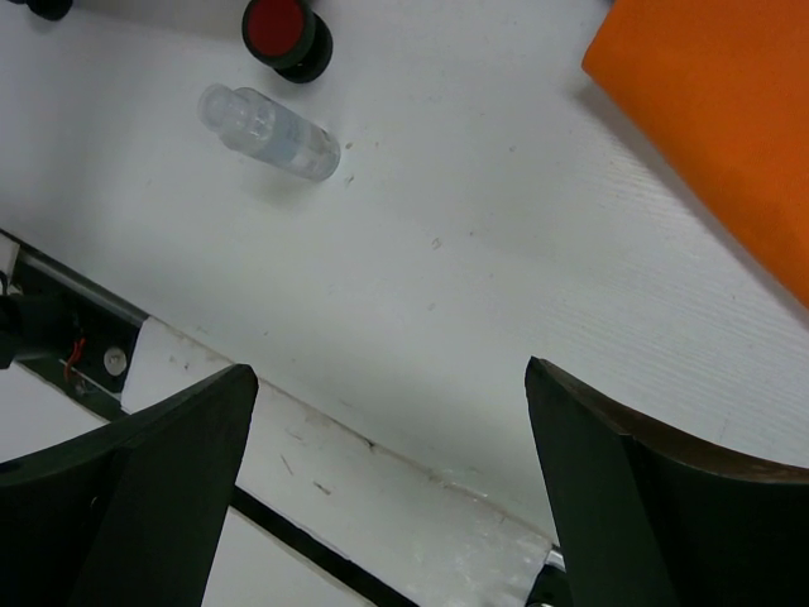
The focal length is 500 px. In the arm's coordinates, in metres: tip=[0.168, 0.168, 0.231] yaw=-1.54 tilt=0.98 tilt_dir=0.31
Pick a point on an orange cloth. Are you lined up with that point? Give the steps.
Orange cloth: pixel (721, 114)
Going straight down, the gripper lands at: (519, 347)
Error right in the picture: about 0.118 m
Error up in the picture: about 0.124 m
Picture right, in the arm's axes = (cos(yaw), sin(yaw)) = (cos(-1.54), sin(-1.54)) = (0.031, -1.000)
Picture up, in the arm's axes = (-sin(yaw), cos(yaw)) = (1.000, 0.031)
Move = error right * picture right + error up * picture up = 0.118 * (0.031, -1.000) + 0.124 * (1.000, 0.031) = (0.128, -0.114) m
Goal = tip + move = (0.168, 0.168) + (0.128, -0.114) = (0.296, 0.054) m
Distance to move = sqrt(0.128^2 + (-0.114)^2) = 0.171 m
Lined up (within 0.02 m)? 0.171 >= 0.02, so no
